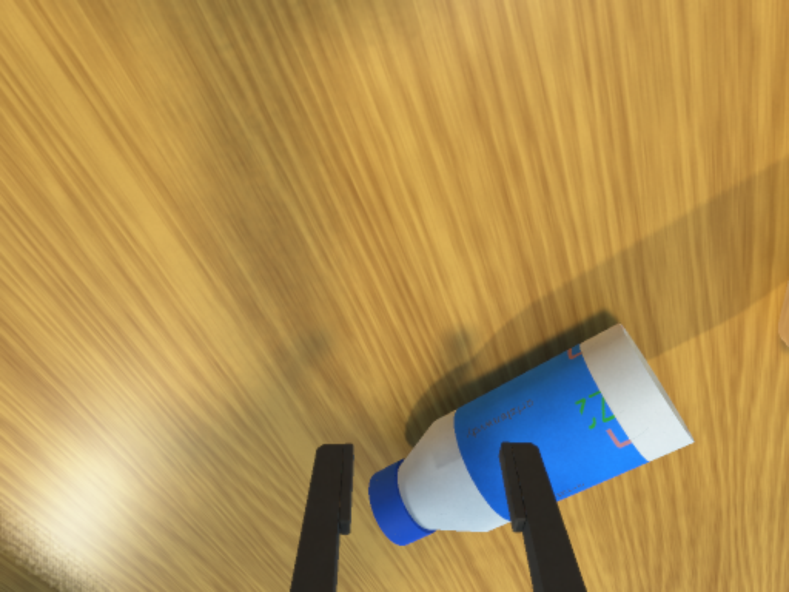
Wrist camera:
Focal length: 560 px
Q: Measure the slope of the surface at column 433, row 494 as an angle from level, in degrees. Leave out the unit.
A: 47
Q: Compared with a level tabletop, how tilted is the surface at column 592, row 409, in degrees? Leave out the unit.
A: 50
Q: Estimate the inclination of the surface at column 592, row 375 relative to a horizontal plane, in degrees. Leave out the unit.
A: 75
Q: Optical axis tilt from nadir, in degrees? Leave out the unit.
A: 34
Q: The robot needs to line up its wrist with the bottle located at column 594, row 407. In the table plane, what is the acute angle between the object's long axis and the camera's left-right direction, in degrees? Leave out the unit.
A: 38
